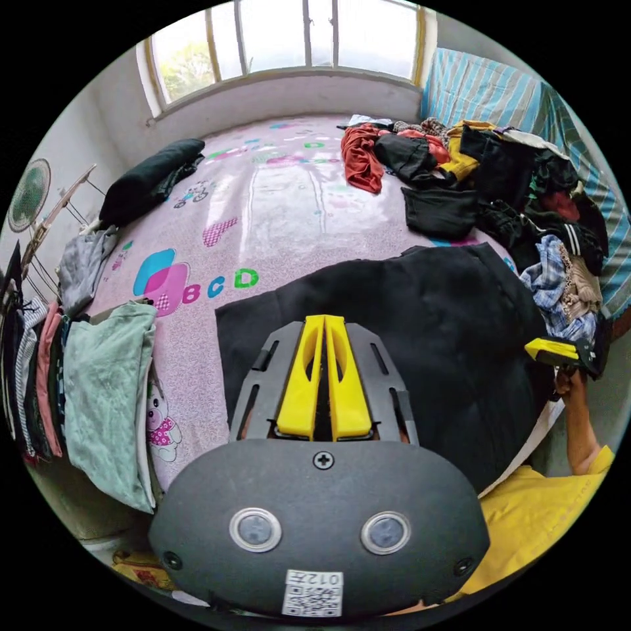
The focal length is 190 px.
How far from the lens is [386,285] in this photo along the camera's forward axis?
31.3 centimetres

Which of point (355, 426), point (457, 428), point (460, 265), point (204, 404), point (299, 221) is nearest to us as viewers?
point (355, 426)

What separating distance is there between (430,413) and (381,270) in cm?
25.4

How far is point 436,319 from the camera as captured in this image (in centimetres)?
28.6

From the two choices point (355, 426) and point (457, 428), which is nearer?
point (355, 426)

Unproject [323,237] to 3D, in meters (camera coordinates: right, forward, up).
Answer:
(0.016, 0.413, 0.198)

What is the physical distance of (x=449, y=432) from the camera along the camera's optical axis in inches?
8.08

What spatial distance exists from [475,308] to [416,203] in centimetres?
39.3

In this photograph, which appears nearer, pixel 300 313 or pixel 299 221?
pixel 300 313

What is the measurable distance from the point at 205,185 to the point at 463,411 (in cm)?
109.2

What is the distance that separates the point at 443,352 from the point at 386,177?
2.174 feet

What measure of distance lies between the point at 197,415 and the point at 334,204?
1.978 ft

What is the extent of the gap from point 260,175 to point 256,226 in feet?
1.135

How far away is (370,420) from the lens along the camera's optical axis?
64 millimetres

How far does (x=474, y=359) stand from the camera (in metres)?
0.251

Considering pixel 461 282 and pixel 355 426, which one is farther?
pixel 461 282

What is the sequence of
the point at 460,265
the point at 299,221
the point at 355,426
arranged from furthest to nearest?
1. the point at 299,221
2. the point at 460,265
3. the point at 355,426

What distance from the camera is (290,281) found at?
1.181ft

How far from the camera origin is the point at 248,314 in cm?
29.2

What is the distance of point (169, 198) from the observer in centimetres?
58.9

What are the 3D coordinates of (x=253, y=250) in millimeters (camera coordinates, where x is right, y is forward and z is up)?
(-148, 400, 166)

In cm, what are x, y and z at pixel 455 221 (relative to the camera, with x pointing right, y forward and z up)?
(42.4, 41.9, 30.4)

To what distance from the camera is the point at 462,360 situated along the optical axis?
0.252 m
